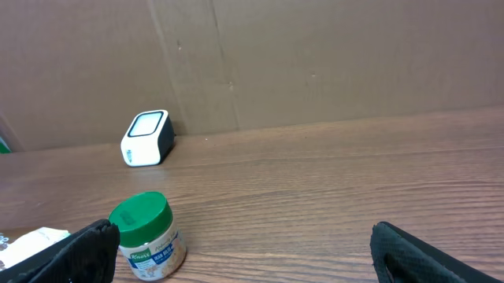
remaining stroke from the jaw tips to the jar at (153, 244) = 13.0 cm
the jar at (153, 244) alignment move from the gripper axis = 10.5 cm to the left, 14.4 cm down
